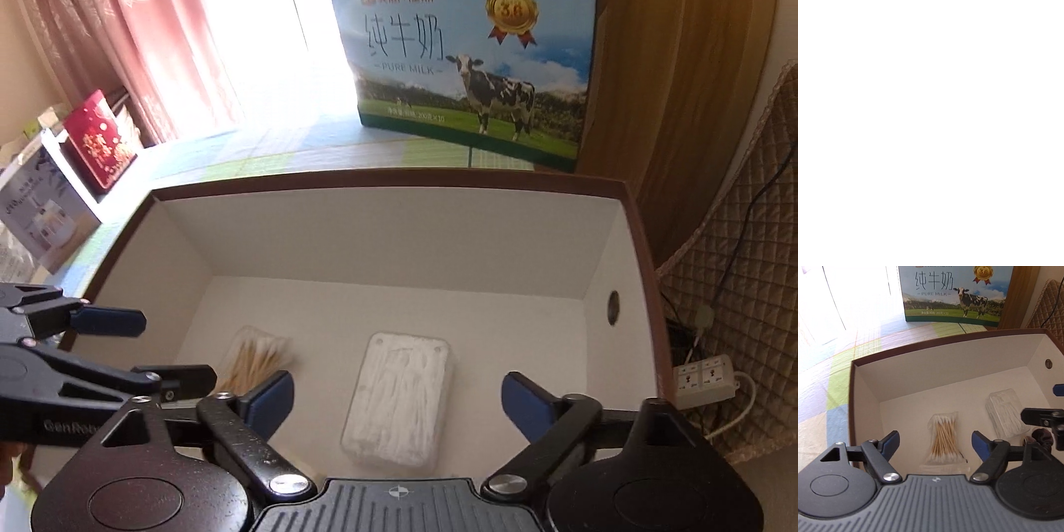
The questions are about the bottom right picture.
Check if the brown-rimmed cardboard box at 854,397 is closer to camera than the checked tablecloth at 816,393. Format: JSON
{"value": true}

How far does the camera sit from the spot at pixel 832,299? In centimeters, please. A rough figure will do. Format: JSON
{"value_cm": 93}

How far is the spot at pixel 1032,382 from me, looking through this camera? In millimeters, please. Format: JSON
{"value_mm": 284}

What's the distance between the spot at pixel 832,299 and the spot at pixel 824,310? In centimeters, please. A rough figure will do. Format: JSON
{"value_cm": 12}

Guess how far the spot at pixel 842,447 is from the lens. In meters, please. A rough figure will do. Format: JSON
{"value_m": 0.09}

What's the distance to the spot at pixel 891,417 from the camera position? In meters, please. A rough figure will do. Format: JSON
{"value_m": 0.26}

